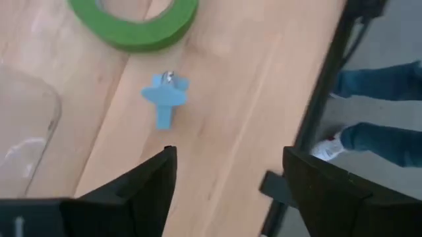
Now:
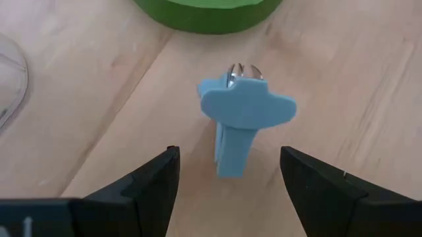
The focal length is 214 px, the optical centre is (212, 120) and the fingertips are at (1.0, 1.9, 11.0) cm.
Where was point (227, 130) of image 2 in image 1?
[159, 107]
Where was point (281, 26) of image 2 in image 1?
[195, 37]
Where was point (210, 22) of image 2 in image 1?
[147, 49]
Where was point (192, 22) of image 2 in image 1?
[139, 49]
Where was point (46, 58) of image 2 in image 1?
[62, 85]
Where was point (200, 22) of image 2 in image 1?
[142, 49]
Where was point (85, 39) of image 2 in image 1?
[79, 68]
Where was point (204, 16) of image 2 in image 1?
[144, 46]
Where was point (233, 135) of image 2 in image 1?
[162, 109]
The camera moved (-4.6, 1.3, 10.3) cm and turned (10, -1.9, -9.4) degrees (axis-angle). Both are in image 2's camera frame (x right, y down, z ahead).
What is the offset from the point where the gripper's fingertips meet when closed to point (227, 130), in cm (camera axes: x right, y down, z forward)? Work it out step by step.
Same point in image 1: (159, 107)
Lens distortion: small
With the camera's turn undone = (159, 107) rotated by (-10, 1.9, 9.4) degrees = (166, 136)
Shift in x = 166 - 227 = -61 px
Pixels from centre = 166 - 212 = -46 px
Depth = (focal length * move right - pixels from centre * move ahead) / shift = (214 * (-4.6) - (-46) * 10.3) / (-61) = (-984.4 - (-473.8)) / (-61) = -510.6 / (-61) = 8.4 cm
Right of the camera = (x - centre x) * depth / focal length = (227 - 212) * 8.4 / 214 = 0.6 cm
Down from the camera = (y - centre y) * depth / focal length = (130 - 120) * 8.4 / 214 = 0.4 cm
Offset = (right, down, depth) - fingertips = (0.6, 0.4, 8.4) - (1.0, 1.9, 11.0) = (-0.4, -1.5, -2.6) cm
Is that point where the fingertips would close? no
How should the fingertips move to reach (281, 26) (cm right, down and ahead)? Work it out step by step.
Same point in image 1: (195, 37)
Lens distortion: small
With the camera's turn undone = (195, 37) rotated by (-10, 1.9, 9.4) degrees = (213, 77)
Shift in x = 213 - 281 = -68 px
Pixels from centre = 213 - 212 = 1 px
Depth = (focal length * move right - pixels from centre * move ahead) / shift = (214 * (-4.6) - 1 * 10.3) / (-68) = (-984.4 - 10.3) / (-68) = -994.7 / (-68) = 14.6 cm
Right of the camera = (x - centre x) * depth / focal length = (281 - 212) * 14.6 / 214 = 4.7 cm
Down from the camera = (y - centre y) * depth / focal length = (26 - 120) * 14.6 / 214 = -6.4 cm
Offset = (right, down, depth) - fingertips = (4.7, -6.4, 14.6) - (1.0, 1.9, 11.0) = (3.7, -8.3, 3.6) cm
Is that point where the fingertips would close? no
